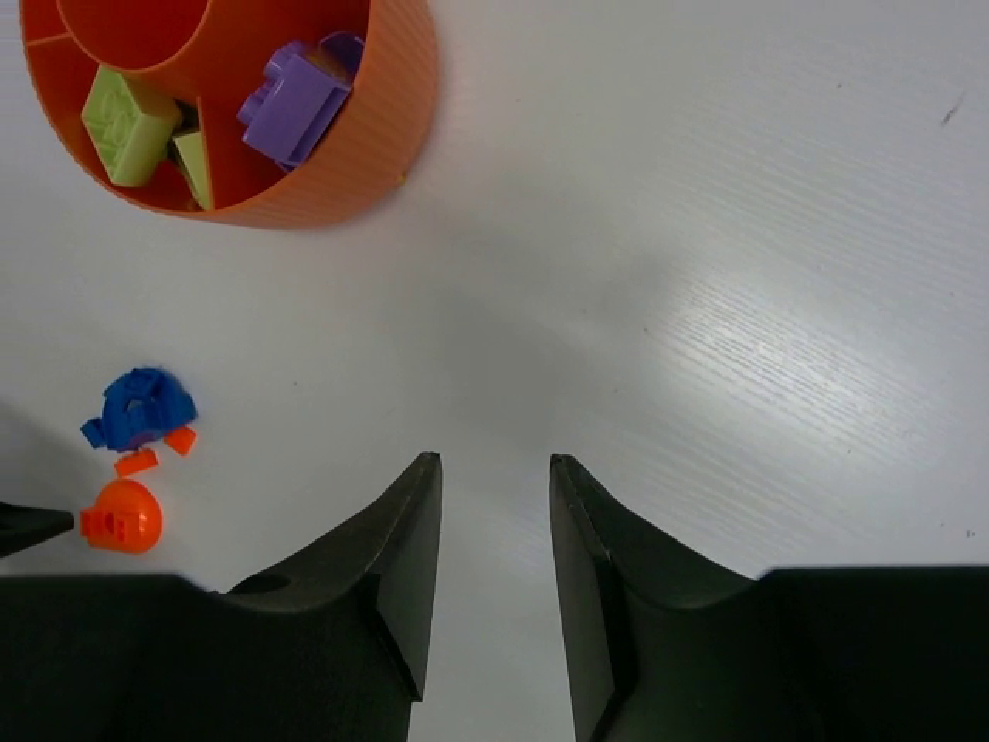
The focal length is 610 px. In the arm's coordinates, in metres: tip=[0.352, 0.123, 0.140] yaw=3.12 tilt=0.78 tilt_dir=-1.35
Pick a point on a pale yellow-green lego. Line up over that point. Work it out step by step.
Pale yellow-green lego: pixel (129, 119)
Where the gripper would land: (569, 389)
Error right in the image ≈ -0.154 m
Error up in the image ≈ 0.111 m
Image right, in the arm's axes = (cos(yaw), sin(yaw)) = (cos(3.12), sin(3.12)) = (-1.000, 0.022)
Image up, in the arm's axes = (-sin(yaw), cos(yaw)) = (-0.022, -1.000)
Move = error right × image right + error up × image up = -0.154 × (-1.000, 0.022) + 0.111 × (-0.022, -1.000) = (0.152, -0.114) m
Goal = tip + move = (0.352, 0.123) + (0.152, -0.114) = (0.504, 0.009) m
Distance to move = √(0.152² + (-0.114)²) = 0.190 m
Lined up before the move (within 0.02 m)? 0.190 ≥ 0.02, so no
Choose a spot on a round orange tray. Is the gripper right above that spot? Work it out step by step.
Round orange tray: pixel (201, 50)
Where the gripper would land: (569, 389)
Error right in the image ≈ -0.109 m
Error up in the image ≈ 0.124 m
Image right, in the arm's axes = (cos(yaw), sin(yaw)) = (cos(3.12), sin(3.12)) = (-1.000, 0.022)
Image up, in the arm's axes = (-sin(yaw), cos(yaw)) = (-0.022, -1.000)
Move = error right × image right + error up × image up = -0.109 × (-1.000, 0.022) + 0.124 × (-0.022, -1.000) = (0.106, -0.126) m
Goal = tip + move = (0.352, 0.123) + (0.106, -0.126) = (0.458, -0.003) m
Distance to move = √(0.106² + (-0.126)²) = 0.165 m
Lined up (within 0.02 m)? 0.165 ≥ 0.02, so no
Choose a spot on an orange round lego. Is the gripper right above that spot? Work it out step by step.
Orange round lego: pixel (125, 518)
Where the gripper would land: (569, 389)
Error right in the image ≈ -0.256 m
Error up in the image ≈ -0.081 m
Image right, in the arm's axes = (cos(yaw), sin(yaw)) = (cos(3.12), sin(3.12)) = (-1.000, 0.022)
Image up, in the arm's axes = (-sin(yaw), cos(yaw)) = (-0.022, -1.000)
Move = error right × image right + error up × image up = -0.256 × (-1.000, 0.022) + (-0.081) × (-0.022, -1.000) = (0.258, 0.075) m
Goal = tip + move = (0.352, 0.123) + (0.258, 0.075) = (0.610, 0.198) m
Distance to move = √(0.258² + 0.075²) = 0.269 m
Lined up (within 0.02 m)? 0.269 ≥ 0.02, so no
